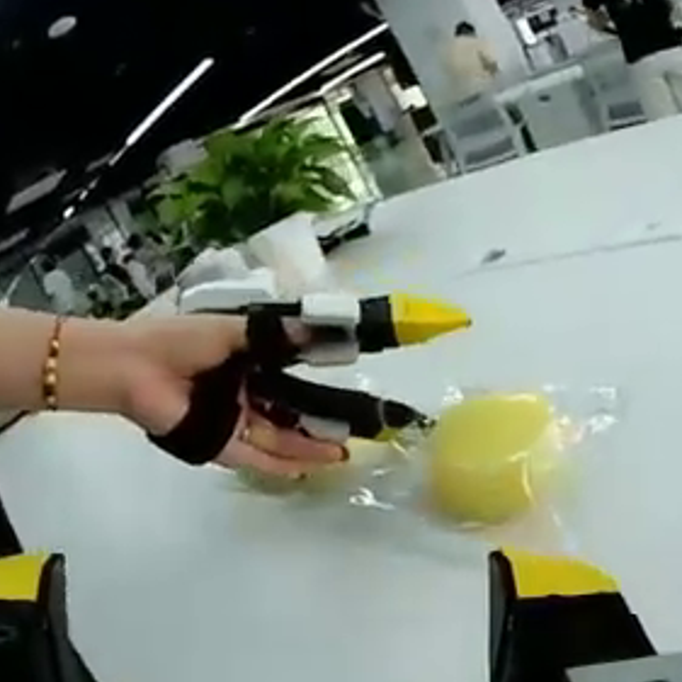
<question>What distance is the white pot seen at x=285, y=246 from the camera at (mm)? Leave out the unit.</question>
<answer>927</answer>
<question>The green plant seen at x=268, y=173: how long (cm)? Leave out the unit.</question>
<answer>38.0</answer>
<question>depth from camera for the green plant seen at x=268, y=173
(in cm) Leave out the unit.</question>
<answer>88.7</answer>
